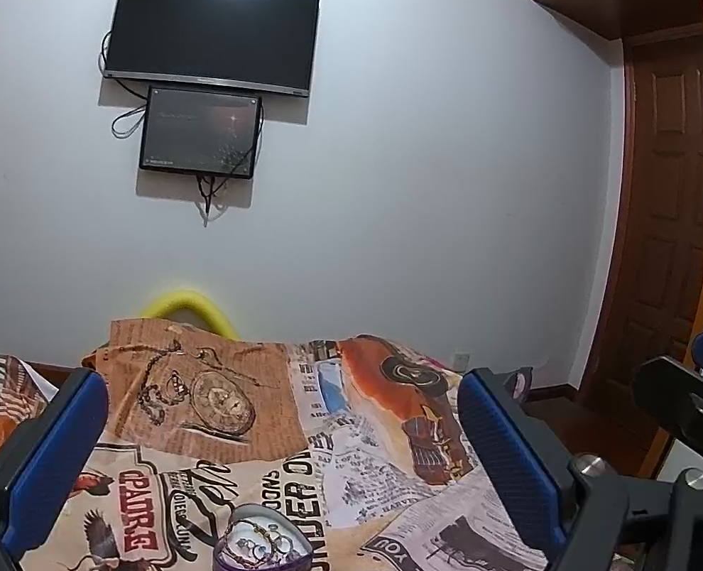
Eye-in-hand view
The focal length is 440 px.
### Which is more close to camera, the surface at (342, 89) or the surface at (483, 270)? Format: JSON
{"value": "surface at (342, 89)"}

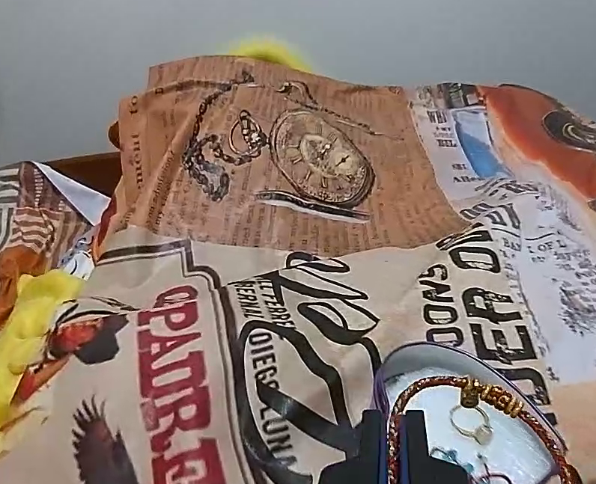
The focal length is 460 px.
### Which is more close to camera, the surface at (219, 280) or the surface at (133, 78)? Format: JSON
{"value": "surface at (219, 280)"}

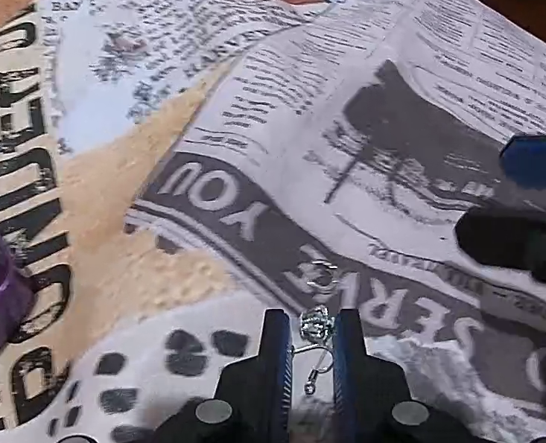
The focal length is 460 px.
### Which is more close to camera, the surface at (382, 109) or the surface at (205, 7)? Format: JSON
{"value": "surface at (382, 109)"}

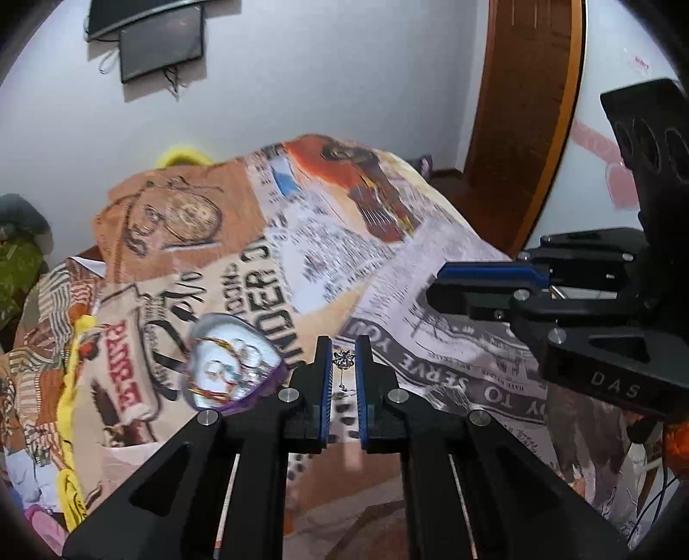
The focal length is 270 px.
### Which is more close to camera, the surface at (403, 221) or the surface at (354, 162)? Format: JSON
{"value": "surface at (403, 221)"}

